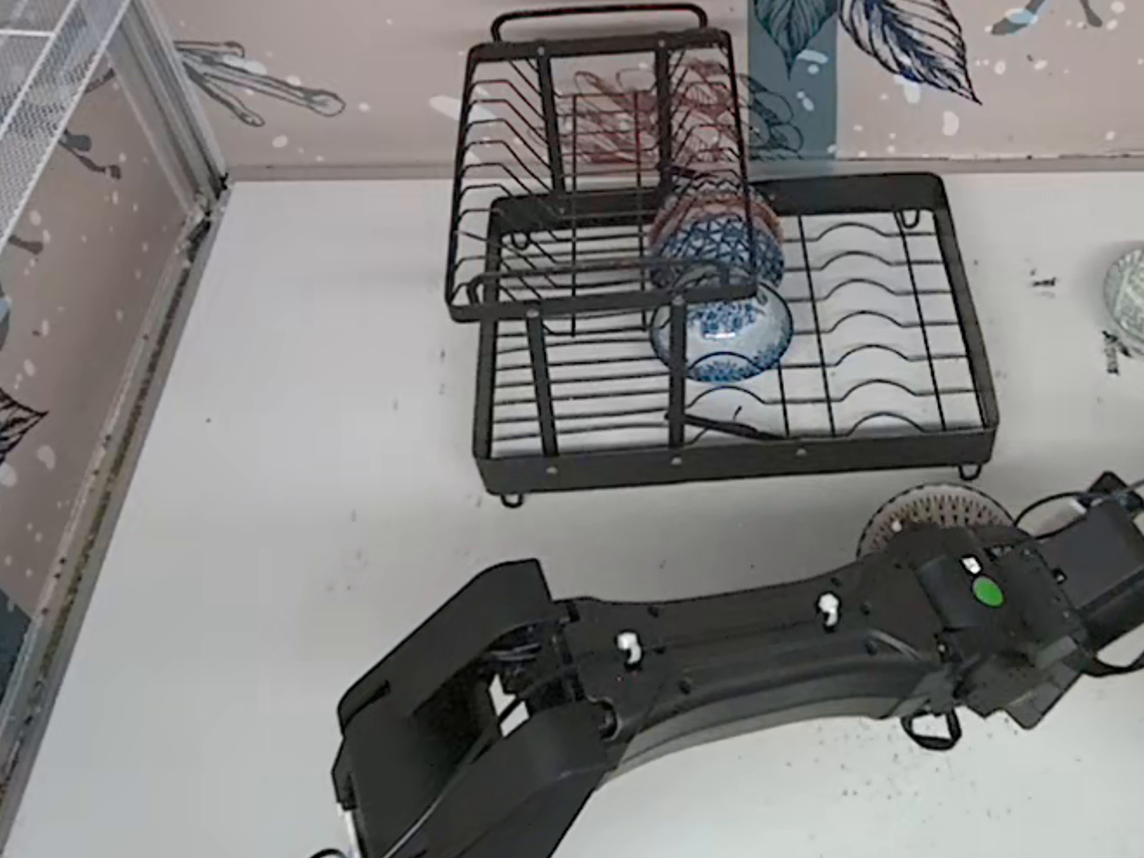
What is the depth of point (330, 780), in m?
0.535
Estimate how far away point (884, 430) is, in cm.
104.3
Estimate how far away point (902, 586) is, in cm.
58.0
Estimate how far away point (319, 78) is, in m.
1.220
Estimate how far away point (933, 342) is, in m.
1.077
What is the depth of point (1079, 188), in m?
1.261
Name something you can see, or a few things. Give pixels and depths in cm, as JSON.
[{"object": "blue triangle patterned bowl", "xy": [716, 236], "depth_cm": 112.5}]
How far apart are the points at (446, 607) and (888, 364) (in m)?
0.629
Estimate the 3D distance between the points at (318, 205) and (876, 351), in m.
0.582
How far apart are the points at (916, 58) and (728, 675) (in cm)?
82.2
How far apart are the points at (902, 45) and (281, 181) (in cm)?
63.4
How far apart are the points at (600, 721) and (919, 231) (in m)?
0.777
